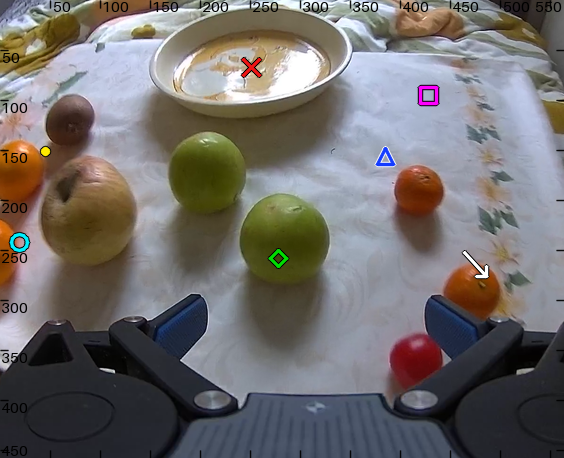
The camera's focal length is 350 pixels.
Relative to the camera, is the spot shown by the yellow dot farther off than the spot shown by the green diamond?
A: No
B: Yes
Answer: B: Yes
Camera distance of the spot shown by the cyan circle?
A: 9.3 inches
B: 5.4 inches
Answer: A: 9.3 inches
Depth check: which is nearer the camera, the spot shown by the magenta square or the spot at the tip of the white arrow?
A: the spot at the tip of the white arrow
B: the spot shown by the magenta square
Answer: A: the spot at the tip of the white arrow
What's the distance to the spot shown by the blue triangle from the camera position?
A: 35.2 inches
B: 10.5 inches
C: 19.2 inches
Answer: B: 10.5 inches
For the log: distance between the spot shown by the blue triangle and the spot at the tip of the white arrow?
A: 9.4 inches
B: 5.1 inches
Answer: B: 5.1 inches
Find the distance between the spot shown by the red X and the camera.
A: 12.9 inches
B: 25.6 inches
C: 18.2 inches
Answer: A: 12.9 inches
